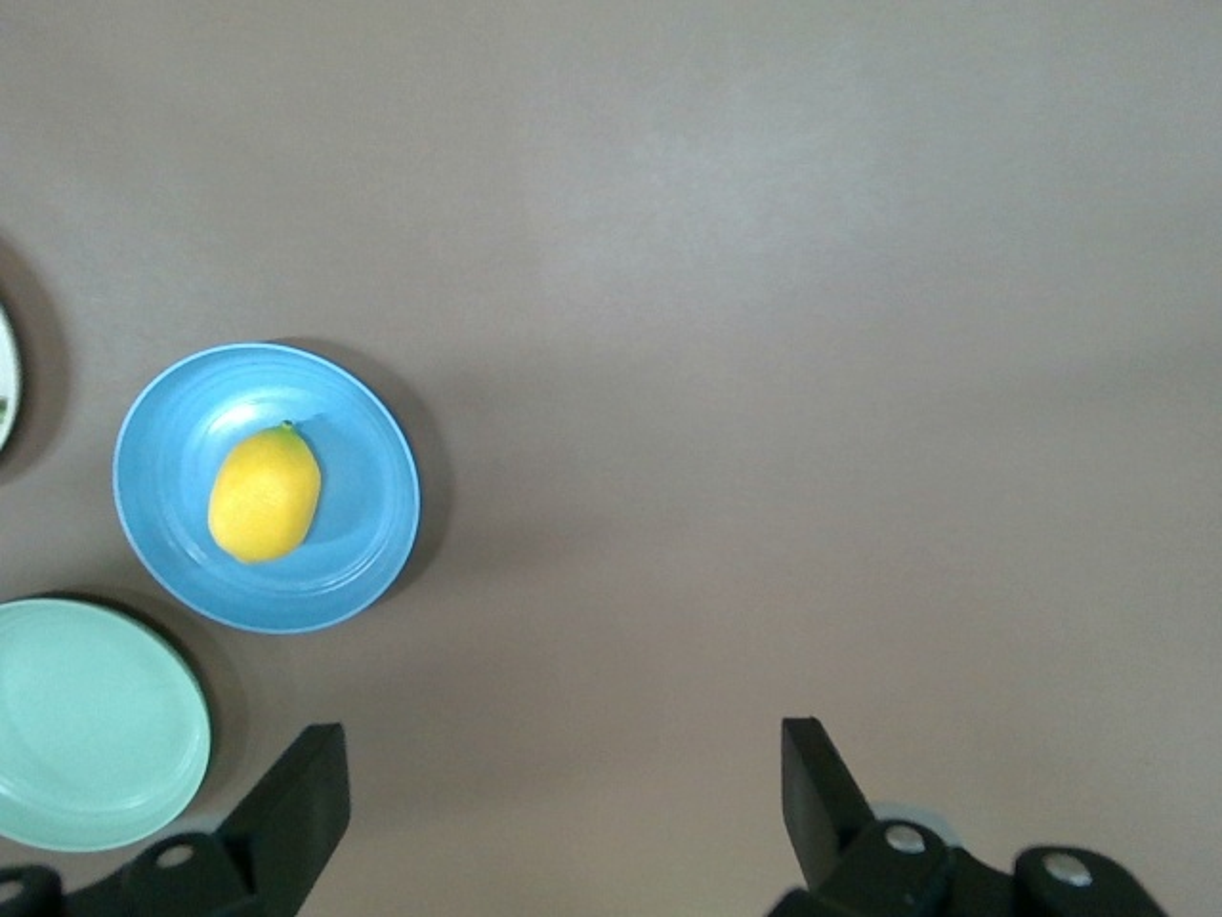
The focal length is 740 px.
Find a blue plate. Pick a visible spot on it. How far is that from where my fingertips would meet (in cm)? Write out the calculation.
Where the fingertips would meet: pixel (567, 730), depth ≈ 16.4 cm
Blue plate: pixel (226, 392), depth ≈ 49.1 cm
Forward = object depth - fingertip depth = 49.1 - 16.4 = 32.7 cm
Right of the fingertips ≈ -24.9 cm
Down from the fingertips ≈ -10.6 cm
Total distance = √(forward² + right² + down²) = √(32.7² + (-24.9)² + (-10.6)²) = 42.4 cm
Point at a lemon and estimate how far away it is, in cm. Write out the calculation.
Pixel: (270, 482)
Edges: (239, 561), (293, 426)
Span in the image = √((293 - 239)² + (561 - 426)²) = 145 px
Physical span ≈ 9.3 cm
Distance from the camera = focal length × physical span / span in the image = 740 × 9.3 / 145 = 47.5 cm
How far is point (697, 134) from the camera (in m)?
0.47
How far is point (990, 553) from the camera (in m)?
0.54
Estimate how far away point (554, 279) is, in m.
0.48
